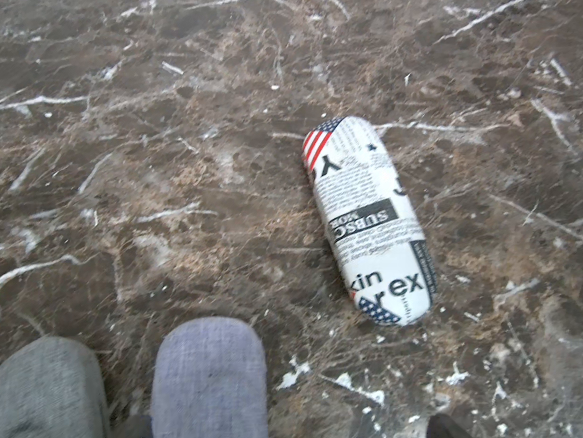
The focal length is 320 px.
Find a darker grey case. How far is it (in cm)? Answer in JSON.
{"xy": [33, 432], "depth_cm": 15.8}
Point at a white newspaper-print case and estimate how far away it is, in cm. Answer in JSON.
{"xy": [369, 221], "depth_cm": 21.5}
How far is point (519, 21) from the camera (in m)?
0.38
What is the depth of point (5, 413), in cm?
16.2
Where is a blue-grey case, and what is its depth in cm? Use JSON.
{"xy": [208, 422], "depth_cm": 16.2}
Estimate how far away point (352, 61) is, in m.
0.33
